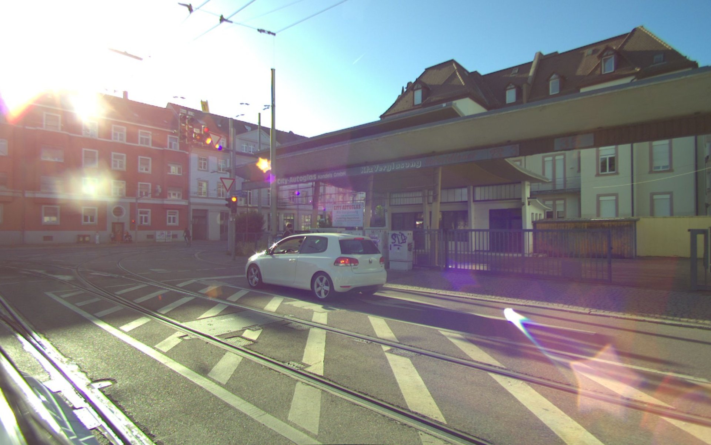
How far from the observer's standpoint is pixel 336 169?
17.0 metres

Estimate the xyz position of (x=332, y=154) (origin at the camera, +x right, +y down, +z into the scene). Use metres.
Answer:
(-0.74, -2.80, 15.86)

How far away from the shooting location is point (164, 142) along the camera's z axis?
166 feet

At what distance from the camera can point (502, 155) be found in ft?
39.4

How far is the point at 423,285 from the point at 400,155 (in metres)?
6.03

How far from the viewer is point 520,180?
21225 millimetres

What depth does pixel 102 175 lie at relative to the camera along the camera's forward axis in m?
45.0

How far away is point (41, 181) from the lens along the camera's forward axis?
40.3m

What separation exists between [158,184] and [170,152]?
449 cm

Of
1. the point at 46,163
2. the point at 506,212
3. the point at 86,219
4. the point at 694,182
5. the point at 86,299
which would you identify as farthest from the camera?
the point at 86,219

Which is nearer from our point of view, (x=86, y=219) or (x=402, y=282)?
(x=402, y=282)

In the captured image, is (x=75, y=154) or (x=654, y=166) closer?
(x=654, y=166)

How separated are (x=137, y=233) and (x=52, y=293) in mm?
44313

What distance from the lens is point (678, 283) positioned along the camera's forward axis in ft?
31.0

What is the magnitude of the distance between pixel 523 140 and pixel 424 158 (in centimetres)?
348

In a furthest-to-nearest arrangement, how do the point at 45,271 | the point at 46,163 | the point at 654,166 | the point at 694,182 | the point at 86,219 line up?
the point at 86,219
the point at 46,163
the point at 654,166
the point at 694,182
the point at 45,271

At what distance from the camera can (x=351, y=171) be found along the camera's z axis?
16.3 m

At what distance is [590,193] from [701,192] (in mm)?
7048

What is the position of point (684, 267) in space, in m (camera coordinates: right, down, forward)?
(12.50, 1.69, 13.81)

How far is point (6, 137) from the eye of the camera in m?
38.2

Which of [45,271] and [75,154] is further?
[75,154]

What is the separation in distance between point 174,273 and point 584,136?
551 inches

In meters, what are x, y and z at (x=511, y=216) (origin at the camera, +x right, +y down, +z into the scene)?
(9.87, -0.31, 22.57)
